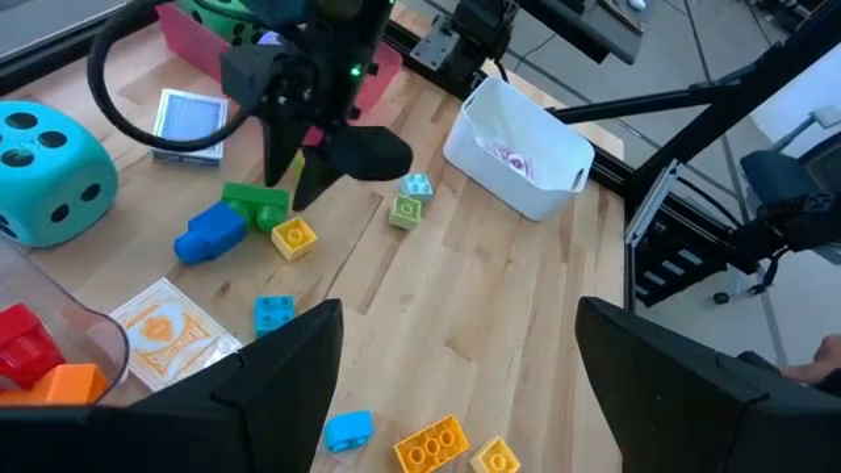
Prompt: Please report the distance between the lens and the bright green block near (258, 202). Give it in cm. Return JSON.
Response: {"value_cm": 41.6}

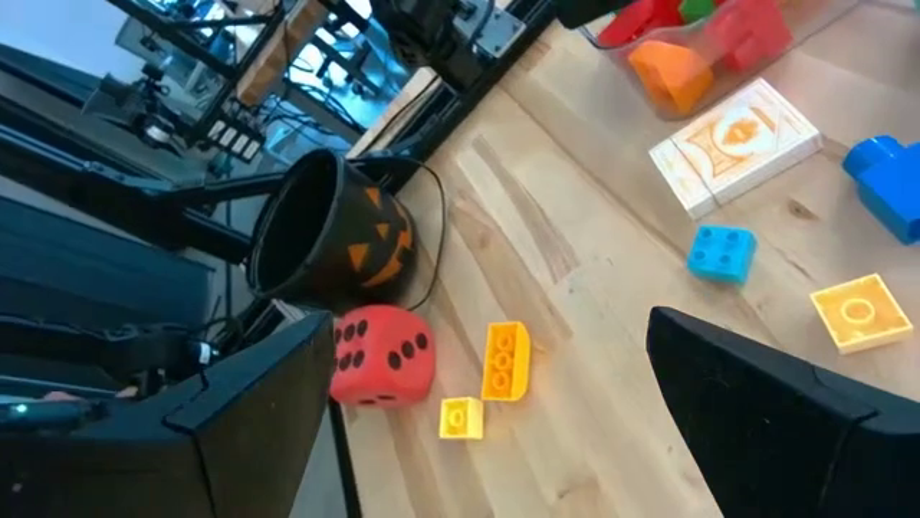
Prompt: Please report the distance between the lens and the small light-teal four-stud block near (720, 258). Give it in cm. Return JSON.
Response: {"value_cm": 30.3}

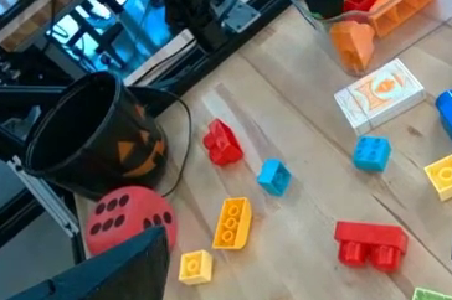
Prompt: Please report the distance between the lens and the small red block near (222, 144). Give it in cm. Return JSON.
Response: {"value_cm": 54.3}

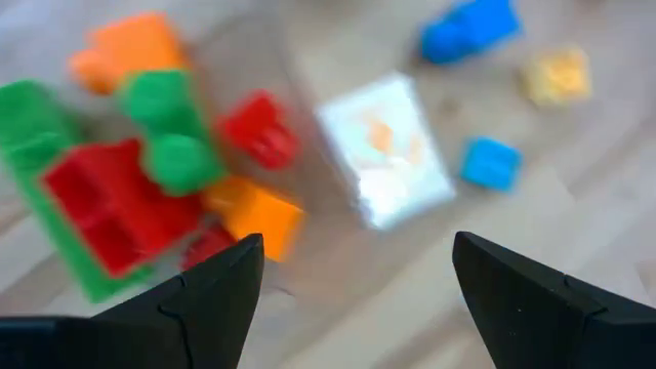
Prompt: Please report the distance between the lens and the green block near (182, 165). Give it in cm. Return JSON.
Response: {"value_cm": 16.0}

